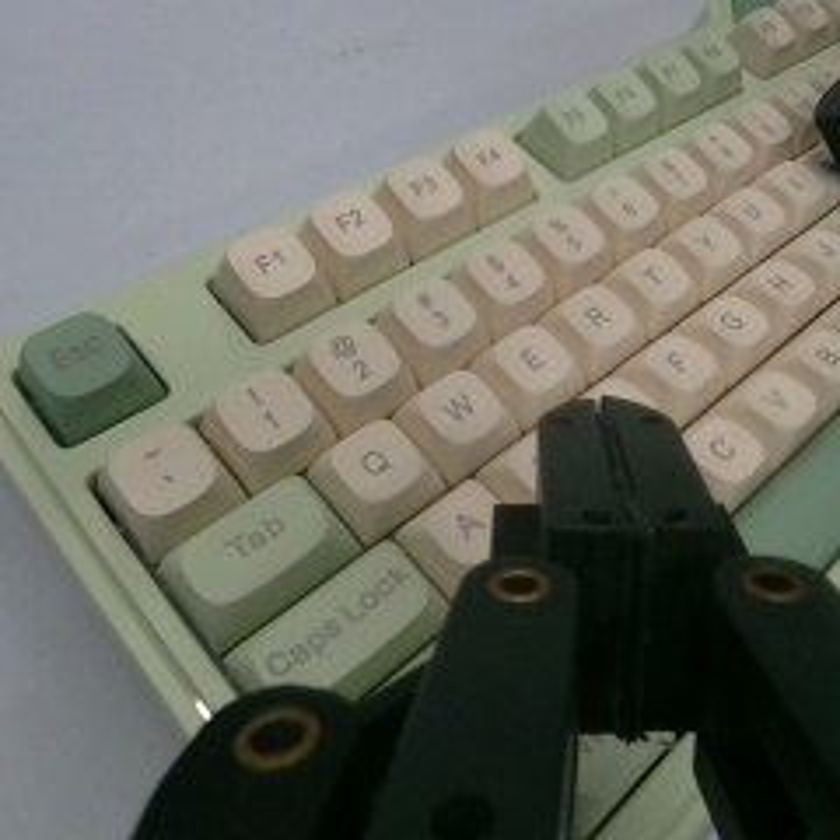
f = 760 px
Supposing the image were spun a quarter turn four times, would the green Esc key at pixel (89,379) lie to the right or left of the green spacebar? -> left
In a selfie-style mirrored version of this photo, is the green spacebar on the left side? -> yes
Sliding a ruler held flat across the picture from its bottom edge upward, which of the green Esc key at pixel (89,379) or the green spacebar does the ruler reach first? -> the green spacebar
